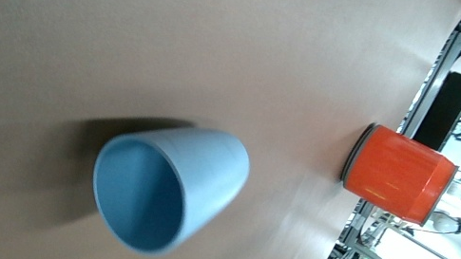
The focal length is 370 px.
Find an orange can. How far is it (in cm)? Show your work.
Pixel: (392, 171)
Endpoints: (380, 207), (414, 141)
Size in the image = √((414 − 380)² + (207 − 141)²) = 74 px
Physical size ≈ 16.4 cm
Distance = focal length × physical size ÷ size in the image = 370 × 16.4 ÷ 74 = 82.0 cm
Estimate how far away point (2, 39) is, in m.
0.160
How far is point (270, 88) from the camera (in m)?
0.384
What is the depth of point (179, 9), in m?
0.234
